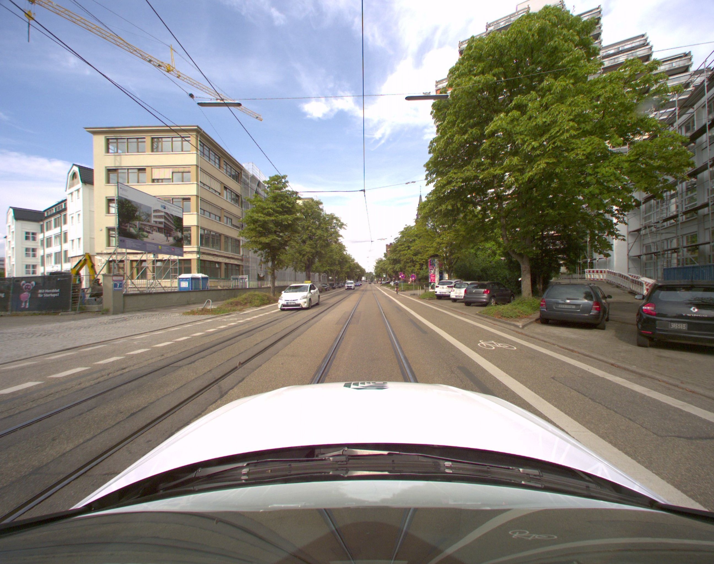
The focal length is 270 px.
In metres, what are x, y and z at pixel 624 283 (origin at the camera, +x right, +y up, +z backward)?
(18.92, -0.20, -19.25)

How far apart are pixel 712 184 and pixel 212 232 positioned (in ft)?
154

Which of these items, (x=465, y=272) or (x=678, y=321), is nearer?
(x=678, y=321)

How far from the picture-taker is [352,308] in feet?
51.0

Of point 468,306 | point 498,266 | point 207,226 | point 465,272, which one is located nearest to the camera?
point 468,306

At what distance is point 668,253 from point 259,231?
30.0 meters

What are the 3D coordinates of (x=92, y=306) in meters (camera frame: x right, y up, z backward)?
(-14.42, -1.39, -14.33)

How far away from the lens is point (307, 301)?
1548cm

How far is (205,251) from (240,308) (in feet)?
77.4

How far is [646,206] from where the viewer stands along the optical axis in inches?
851

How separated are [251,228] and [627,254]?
102ft

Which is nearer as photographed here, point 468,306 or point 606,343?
point 606,343

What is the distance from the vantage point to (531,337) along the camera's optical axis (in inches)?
288

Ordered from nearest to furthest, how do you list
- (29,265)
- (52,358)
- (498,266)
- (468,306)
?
(52,358) → (468,306) → (498,266) → (29,265)

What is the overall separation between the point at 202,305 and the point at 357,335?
1538cm

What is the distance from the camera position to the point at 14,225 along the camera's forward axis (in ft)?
214

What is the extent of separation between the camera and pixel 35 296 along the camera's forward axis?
13582 millimetres

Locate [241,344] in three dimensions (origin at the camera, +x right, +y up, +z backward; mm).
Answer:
(-3027, -1586, -6739)

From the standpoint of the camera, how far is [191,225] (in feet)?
111

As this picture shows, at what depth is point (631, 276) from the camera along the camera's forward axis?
18.2 meters

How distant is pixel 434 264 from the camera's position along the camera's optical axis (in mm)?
29087

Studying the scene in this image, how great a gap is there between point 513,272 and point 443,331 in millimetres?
16203

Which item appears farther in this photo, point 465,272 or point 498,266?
point 465,272
